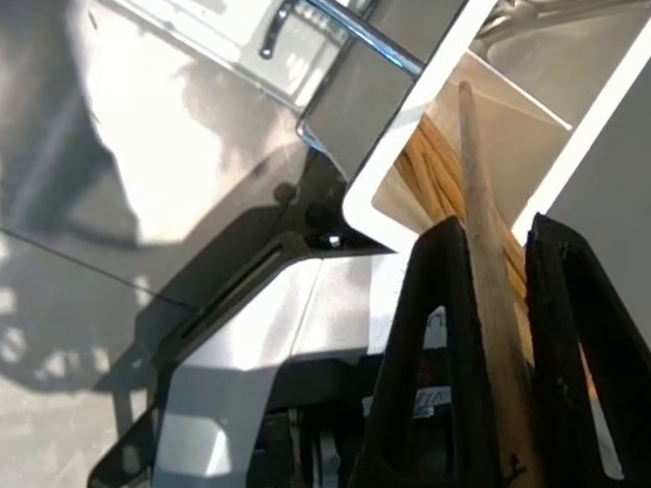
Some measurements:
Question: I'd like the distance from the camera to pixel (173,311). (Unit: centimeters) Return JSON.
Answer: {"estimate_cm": 94.5}

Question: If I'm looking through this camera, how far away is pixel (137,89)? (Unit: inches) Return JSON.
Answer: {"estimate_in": 33.6}

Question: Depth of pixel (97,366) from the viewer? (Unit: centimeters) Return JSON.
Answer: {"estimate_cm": 95.3}

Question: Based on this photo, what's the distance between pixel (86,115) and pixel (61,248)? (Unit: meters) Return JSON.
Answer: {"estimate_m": 0.153}

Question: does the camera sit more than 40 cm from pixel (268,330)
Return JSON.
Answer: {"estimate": true}

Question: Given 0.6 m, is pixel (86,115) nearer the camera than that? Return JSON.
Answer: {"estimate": false}

